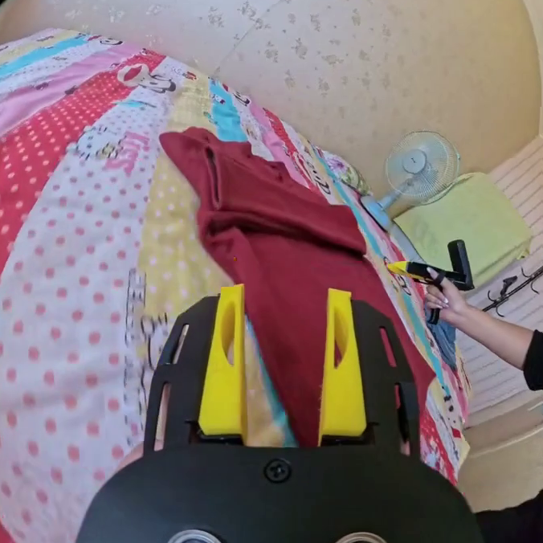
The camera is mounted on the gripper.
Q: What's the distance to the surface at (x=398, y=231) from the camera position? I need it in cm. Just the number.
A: 247.9
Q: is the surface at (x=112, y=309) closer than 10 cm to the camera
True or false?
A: false
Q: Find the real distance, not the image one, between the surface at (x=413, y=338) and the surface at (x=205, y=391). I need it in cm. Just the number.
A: 83.6
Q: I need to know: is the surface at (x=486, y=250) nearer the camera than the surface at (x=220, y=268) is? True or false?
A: false
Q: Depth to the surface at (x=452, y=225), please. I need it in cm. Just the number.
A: 207.8
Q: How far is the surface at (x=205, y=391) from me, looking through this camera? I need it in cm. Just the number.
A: 6.8
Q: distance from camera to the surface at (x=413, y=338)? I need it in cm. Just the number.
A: 68.6
